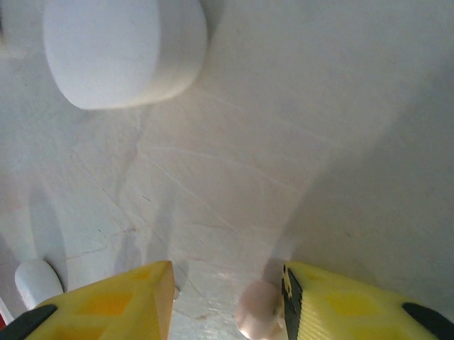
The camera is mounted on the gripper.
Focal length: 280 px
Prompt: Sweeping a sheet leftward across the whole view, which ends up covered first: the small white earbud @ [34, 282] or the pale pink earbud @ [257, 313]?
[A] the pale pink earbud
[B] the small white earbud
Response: A

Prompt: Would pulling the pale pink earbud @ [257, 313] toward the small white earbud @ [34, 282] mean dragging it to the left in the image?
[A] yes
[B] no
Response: A

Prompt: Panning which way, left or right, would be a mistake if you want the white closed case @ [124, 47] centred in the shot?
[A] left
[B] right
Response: B

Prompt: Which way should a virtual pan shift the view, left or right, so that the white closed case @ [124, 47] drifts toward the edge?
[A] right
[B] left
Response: A

